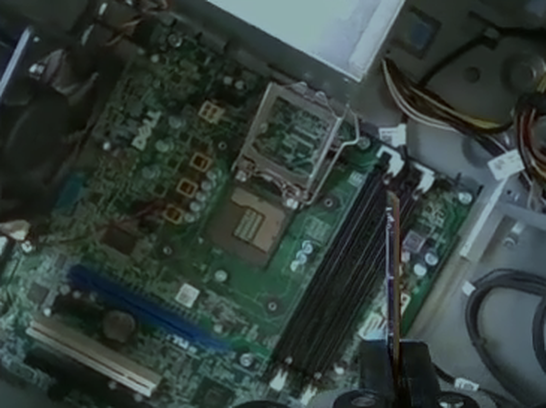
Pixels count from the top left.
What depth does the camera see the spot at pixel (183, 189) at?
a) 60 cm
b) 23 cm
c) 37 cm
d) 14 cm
c)
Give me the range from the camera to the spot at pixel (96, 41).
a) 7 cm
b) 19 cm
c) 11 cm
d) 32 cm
d)
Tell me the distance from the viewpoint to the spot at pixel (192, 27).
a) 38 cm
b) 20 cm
a)
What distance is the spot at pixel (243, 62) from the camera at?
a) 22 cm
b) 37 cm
b)
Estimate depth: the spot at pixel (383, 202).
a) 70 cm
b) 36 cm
b)
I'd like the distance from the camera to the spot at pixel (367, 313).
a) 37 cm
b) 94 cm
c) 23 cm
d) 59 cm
a)
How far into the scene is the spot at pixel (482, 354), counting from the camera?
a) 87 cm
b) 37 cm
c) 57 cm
b)
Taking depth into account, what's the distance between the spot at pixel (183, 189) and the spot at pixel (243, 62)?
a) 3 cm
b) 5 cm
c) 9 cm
c)
